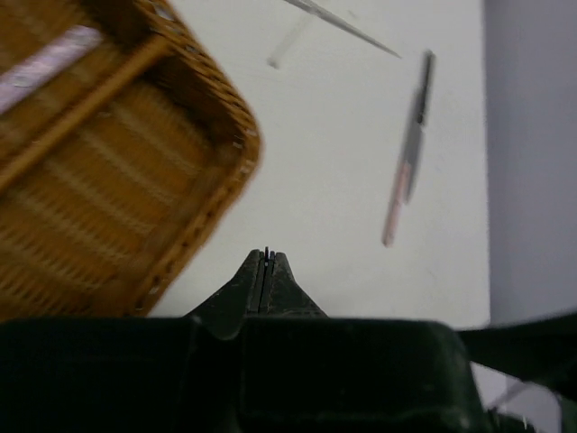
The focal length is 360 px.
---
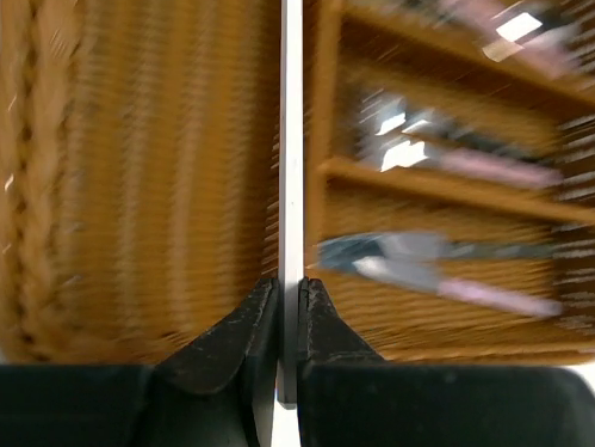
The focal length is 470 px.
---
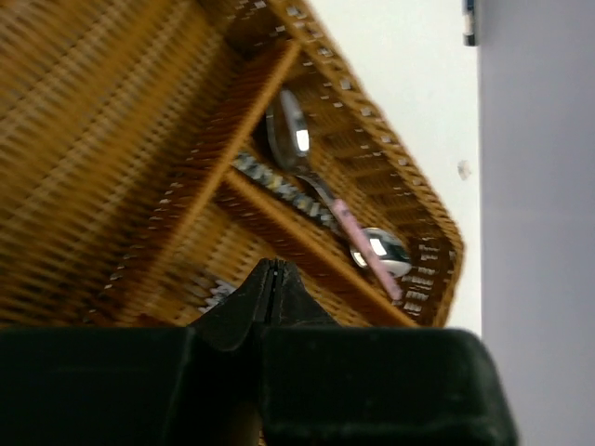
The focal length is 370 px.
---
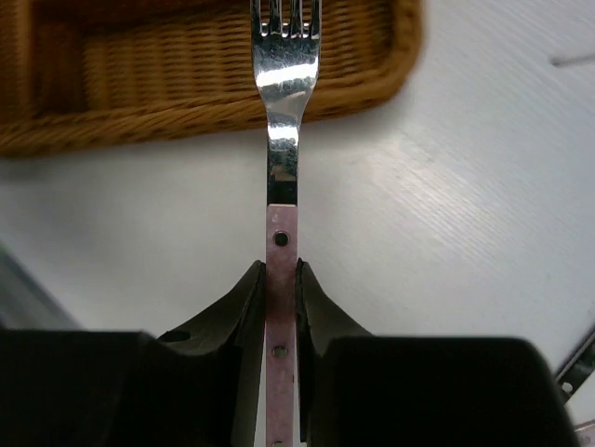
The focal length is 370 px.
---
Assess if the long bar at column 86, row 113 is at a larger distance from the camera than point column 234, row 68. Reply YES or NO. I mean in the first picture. NO
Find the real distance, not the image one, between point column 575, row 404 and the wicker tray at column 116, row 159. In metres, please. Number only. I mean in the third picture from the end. 0.230
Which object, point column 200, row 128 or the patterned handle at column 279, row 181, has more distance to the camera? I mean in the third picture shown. patterned handle at column 279, row 181
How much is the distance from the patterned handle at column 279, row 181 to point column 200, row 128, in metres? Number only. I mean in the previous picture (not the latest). 0.064
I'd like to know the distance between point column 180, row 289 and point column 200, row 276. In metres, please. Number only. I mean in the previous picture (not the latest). 0.015
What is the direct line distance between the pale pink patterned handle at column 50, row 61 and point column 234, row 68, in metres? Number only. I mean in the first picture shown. 0.148
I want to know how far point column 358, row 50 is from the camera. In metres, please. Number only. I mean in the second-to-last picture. 0.322
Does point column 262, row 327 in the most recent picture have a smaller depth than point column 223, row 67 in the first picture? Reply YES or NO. YES
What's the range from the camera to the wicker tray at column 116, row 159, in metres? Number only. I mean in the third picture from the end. 0.230
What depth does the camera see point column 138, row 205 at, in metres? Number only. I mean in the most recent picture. 0.303
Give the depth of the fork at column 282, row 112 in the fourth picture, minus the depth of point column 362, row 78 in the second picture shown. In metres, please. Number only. -0.165
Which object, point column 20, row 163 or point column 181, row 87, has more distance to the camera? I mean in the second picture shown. point column 181, row 87
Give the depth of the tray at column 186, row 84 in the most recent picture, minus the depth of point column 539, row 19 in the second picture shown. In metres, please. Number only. -0.051
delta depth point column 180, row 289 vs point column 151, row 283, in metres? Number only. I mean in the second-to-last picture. 0.068
